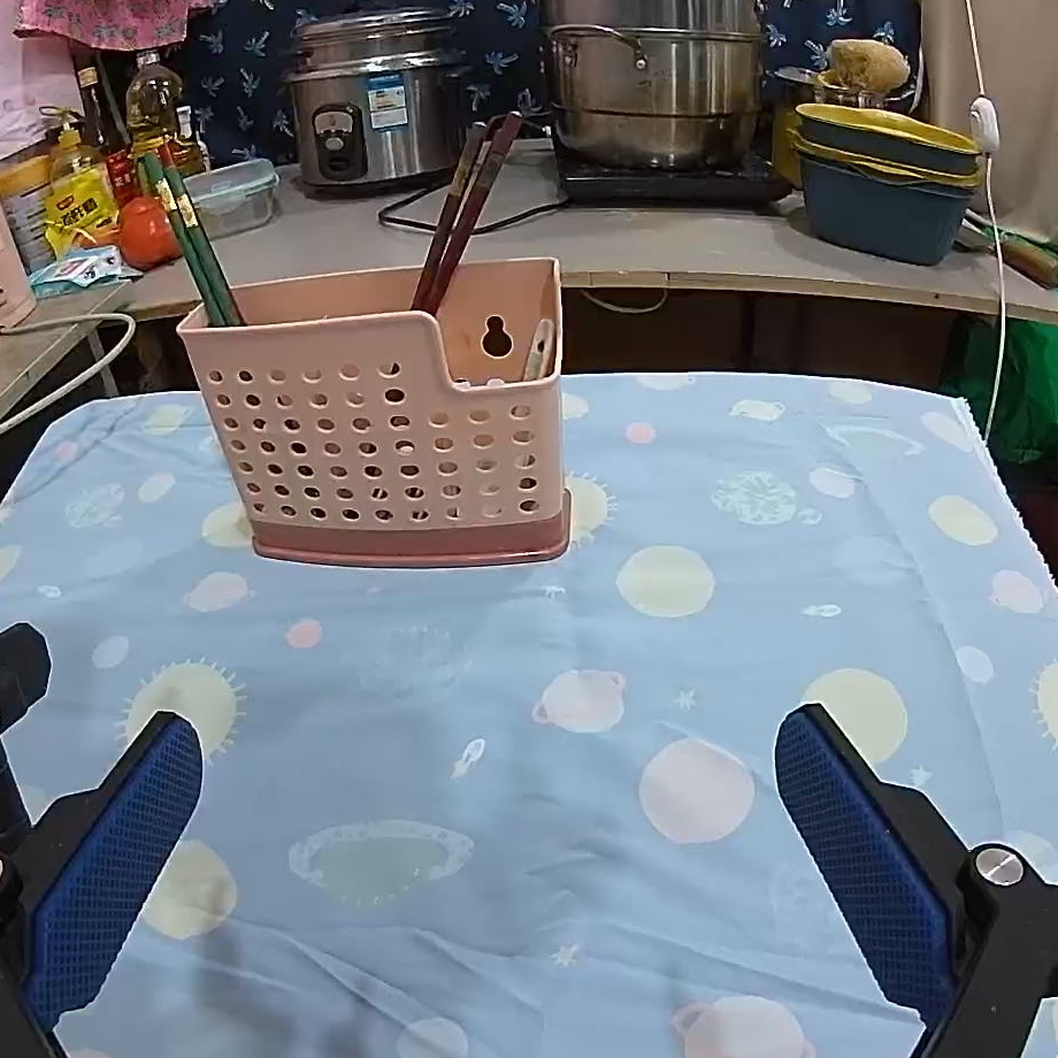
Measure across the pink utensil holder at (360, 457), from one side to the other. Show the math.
Physical size ~ 15.9 cm
Opposite edges: (367, 270), (386, 564)
Size in the image = sqrt((386 - 367)**2 + (564 - 270)**2) = 295 px
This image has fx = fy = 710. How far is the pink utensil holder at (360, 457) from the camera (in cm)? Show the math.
Depth = focal length * physical size / size in the image = 710 * 15.9 / 295 = 38.3 cm
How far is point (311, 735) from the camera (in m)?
0.308
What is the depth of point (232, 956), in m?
0.227
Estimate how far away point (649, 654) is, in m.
0.325
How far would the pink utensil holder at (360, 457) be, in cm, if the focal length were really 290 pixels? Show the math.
Depth = focal length * physical size / size in the image = 290 * 15.9 / 295 = 15.6 cm
